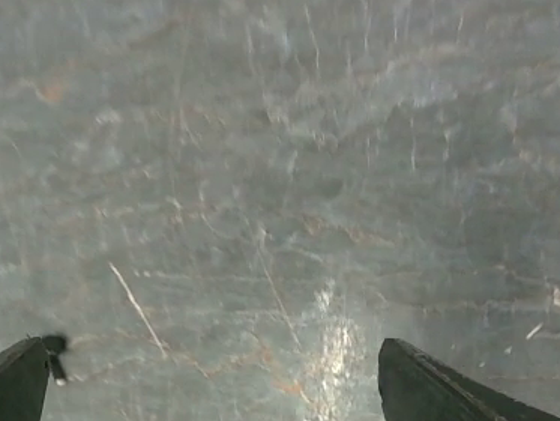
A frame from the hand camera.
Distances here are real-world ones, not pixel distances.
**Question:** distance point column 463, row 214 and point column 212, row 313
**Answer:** 13.9 cm.

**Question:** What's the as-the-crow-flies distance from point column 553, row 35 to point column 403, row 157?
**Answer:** 8.2 cm.

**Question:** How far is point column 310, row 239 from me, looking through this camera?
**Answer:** 30.7 cm.

